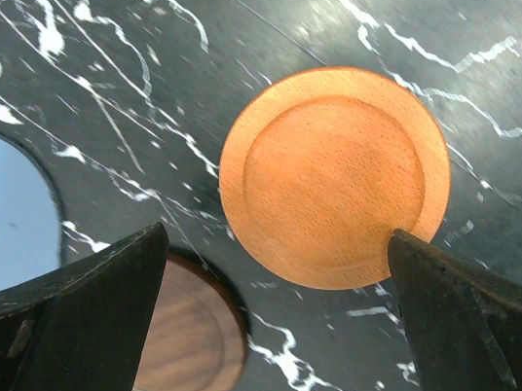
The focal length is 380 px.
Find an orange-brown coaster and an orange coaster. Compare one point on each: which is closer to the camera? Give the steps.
Orange-brown coaster: at (195, 347), depth ≈ 18.0 cm
Orange coaster: at (336, 162), depth ≈ 14.5 cm
Comparison: 14.5 < 18.0
Closer: orange coaster
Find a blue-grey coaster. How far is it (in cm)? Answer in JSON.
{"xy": [18, 206], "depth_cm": 17.4}
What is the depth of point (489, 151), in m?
0.144
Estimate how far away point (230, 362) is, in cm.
17.9
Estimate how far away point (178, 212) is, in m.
0.167
